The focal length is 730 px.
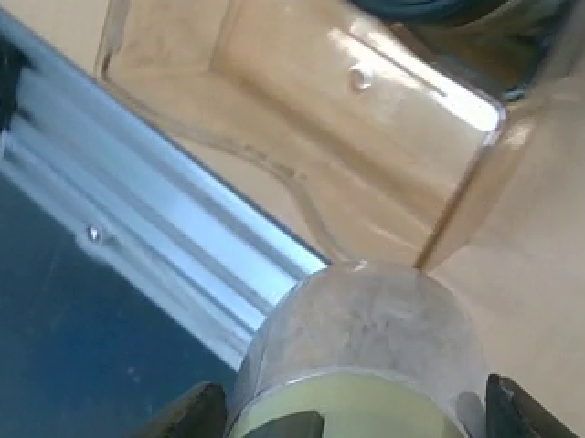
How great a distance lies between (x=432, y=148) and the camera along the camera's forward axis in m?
0.30

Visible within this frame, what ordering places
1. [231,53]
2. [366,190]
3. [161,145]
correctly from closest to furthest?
[366,190] → [231,53] → [161,145]

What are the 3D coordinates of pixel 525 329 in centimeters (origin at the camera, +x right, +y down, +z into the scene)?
(9.8, 4.6, 29.4)

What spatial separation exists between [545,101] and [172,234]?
21.7cm

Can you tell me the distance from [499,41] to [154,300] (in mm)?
272

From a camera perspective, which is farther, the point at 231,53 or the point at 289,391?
the point at 231,53

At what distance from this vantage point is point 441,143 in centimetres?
29.9

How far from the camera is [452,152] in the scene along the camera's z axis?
11.68 inches

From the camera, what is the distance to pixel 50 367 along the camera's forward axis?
1.630 ft

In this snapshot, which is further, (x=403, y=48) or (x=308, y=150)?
(x=308, y=150)

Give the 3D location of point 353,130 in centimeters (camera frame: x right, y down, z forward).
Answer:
(2.7, -3.8, 32.3)

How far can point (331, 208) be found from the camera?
340 mm

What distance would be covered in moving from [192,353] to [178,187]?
0.10 meters

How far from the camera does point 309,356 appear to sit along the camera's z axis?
0.13 metres

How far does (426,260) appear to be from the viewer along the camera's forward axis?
0.25 metres

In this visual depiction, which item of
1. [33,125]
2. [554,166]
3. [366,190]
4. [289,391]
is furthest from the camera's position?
[33,125]

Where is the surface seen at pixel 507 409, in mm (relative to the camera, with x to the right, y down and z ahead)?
(35, 31, 114)

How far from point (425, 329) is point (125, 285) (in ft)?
1.06

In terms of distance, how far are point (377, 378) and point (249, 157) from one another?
25.3cm

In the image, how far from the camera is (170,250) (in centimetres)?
40.6

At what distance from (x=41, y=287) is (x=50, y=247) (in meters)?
0.03

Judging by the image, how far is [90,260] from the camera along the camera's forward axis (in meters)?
0.45
